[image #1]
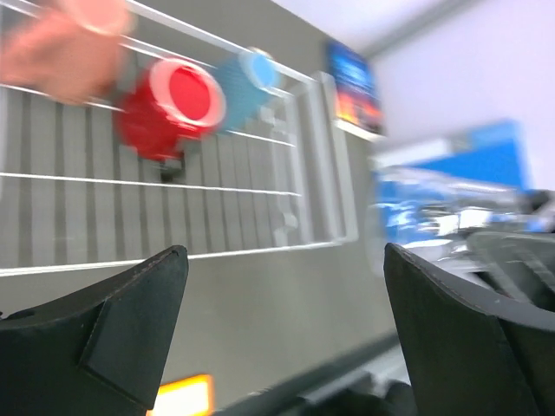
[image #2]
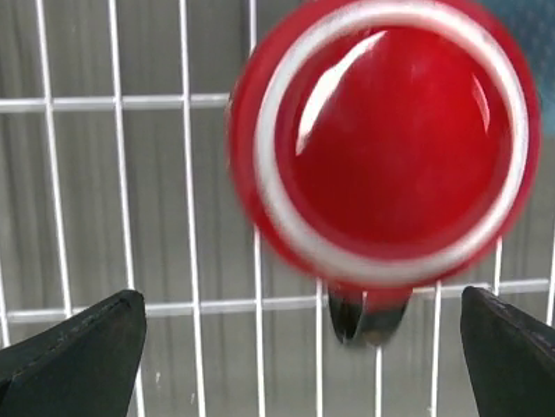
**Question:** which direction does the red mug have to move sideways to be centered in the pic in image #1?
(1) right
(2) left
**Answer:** (1) right

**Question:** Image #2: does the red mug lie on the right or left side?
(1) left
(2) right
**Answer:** (2) right

